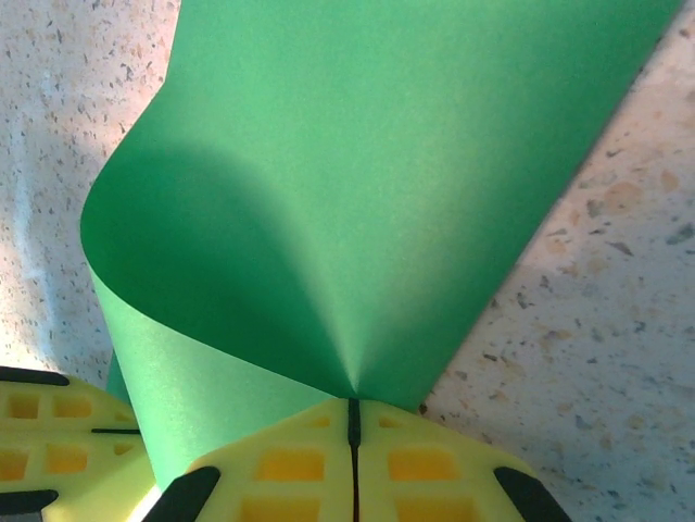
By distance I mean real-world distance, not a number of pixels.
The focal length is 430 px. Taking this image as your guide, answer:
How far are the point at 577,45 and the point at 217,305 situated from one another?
89 millimetres

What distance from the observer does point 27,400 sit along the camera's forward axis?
12.5 centimetres

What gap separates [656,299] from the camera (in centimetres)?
6.2

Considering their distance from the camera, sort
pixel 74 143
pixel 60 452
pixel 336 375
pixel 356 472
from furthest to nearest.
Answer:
pixel 74 143 > pixel 60 452 > pixel 336 375 > pixel 356 472

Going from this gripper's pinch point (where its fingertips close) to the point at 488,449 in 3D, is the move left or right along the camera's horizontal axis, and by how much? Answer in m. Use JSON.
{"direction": "right", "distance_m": 0.021}

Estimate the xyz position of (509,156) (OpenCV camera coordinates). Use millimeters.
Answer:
(26, -18, 68)

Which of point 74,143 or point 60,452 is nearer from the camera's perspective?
point 60,452

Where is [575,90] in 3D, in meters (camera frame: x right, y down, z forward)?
(0.033, -0.026, 0.062)

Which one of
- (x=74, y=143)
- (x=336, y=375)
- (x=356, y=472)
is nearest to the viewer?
(x=356, y=472)

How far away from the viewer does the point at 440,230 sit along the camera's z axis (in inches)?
2.99

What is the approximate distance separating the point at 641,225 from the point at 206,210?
0.087 metres

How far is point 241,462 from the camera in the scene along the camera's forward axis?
2.53 inches

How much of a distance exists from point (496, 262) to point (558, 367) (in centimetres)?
2.0

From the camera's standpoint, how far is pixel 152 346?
4.26 inches

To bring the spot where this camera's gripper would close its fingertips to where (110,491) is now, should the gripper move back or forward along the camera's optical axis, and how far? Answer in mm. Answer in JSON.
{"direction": "forward", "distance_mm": 22}

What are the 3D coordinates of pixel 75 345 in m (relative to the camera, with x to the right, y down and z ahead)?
(-0.106, 0.031, 0.163)

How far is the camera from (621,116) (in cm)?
6.0

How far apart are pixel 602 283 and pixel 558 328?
1.0 cm

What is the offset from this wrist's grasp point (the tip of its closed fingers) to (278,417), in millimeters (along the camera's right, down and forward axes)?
(-18, 1, 7)

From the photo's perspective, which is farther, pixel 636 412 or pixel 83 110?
pixel 83 110

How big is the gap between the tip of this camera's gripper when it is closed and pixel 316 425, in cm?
1.8

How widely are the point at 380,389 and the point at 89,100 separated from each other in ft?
0.394

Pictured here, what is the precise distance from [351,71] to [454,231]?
0.115 feet

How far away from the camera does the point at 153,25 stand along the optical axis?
106 mm

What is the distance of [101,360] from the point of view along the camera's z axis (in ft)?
0.507

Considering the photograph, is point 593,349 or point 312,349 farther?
point 312,349

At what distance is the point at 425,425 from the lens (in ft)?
0.250
